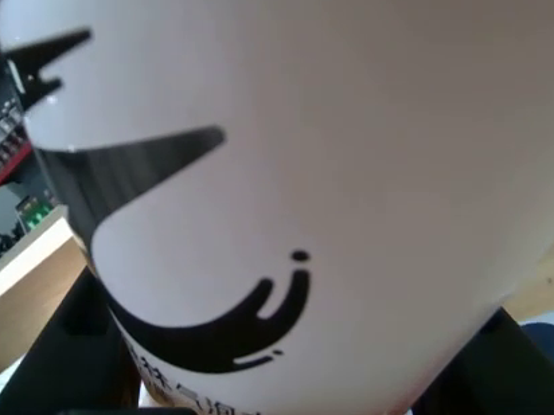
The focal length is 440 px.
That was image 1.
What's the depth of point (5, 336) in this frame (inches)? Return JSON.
{"value_in": 21.9}
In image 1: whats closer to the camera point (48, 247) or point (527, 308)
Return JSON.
{"value": "point (527, 308)"}
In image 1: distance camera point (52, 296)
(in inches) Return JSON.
{"value_in": 21.1}
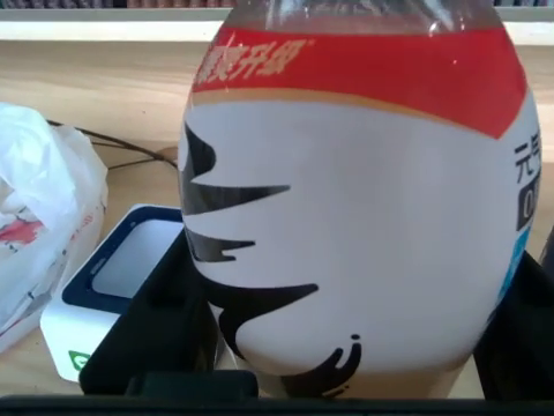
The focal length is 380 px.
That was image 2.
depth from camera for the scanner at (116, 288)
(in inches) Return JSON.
{"value_in": 9.7}
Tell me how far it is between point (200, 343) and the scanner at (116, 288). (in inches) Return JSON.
{"value_in": 7.3}
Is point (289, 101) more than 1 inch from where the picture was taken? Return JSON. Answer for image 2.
{"value": true}
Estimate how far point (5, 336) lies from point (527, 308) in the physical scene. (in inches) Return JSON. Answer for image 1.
{"value_in": 23.4}
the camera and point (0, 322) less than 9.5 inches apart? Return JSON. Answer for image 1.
{"value": false}
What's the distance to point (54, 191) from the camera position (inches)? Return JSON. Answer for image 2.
{"value_in": 15.7}
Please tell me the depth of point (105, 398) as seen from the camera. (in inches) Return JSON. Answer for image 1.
{"value_in": 2.7}
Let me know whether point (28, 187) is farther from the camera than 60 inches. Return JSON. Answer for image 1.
{"value": true}
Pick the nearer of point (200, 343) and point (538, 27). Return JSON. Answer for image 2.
{"value": "point (200, 343)"}
